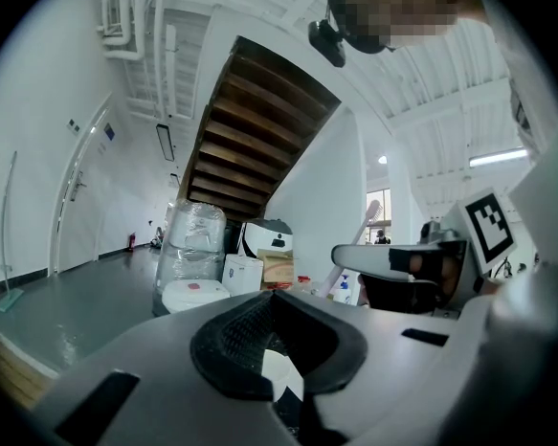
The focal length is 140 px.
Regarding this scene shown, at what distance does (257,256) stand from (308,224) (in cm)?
66.2

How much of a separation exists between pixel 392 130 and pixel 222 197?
2569mm

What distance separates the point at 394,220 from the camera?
1471 millimetres

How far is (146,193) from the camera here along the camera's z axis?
2.493 metres

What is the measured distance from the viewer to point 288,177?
216.3 centimetres

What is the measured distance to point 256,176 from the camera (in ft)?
6.667

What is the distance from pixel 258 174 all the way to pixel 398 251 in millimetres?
2074

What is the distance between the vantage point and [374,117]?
47.84 inches

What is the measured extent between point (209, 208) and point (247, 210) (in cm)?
117.4

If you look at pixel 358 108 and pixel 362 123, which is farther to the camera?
pixel 362 123

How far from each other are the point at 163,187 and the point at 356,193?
4610mm

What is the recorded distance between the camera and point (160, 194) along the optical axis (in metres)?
3.314

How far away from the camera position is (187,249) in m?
1.060

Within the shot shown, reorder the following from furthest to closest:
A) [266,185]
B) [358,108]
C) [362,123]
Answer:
[266,185] > [362,123] > [358,108]

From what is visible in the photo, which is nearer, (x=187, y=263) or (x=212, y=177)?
(x=187, y=263)

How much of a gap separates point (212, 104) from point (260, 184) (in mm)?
1211

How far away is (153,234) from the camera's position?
351.2 centimetres

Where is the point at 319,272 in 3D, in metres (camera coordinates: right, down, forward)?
(0.378, 0.462, 1.286)

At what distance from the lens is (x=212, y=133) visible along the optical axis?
134.9 centimetres

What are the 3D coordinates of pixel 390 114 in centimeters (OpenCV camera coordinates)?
(143.5, -138.1, 130.5)

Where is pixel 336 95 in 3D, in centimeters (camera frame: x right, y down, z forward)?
(57.6, -126.2, 109.4)

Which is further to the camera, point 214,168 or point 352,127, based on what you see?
point 214,168

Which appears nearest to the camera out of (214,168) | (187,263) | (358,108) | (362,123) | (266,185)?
(187,263)
